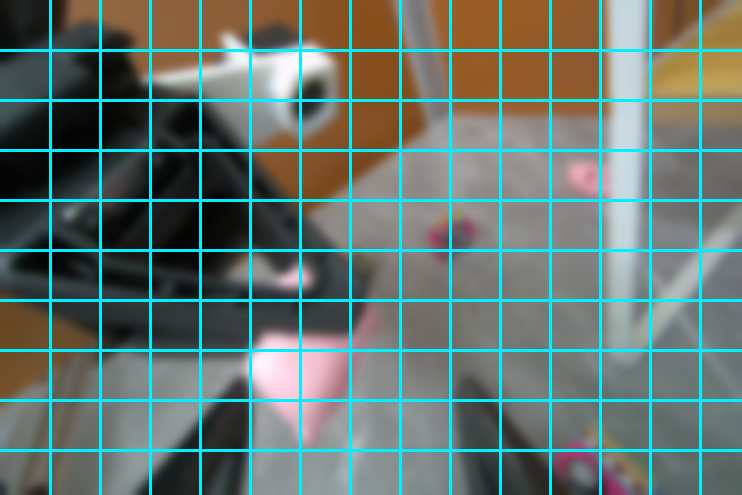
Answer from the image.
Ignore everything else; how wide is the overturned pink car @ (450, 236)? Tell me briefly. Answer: Around 0.046 m across.
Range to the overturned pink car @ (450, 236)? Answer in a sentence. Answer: It's 0.326 m away.
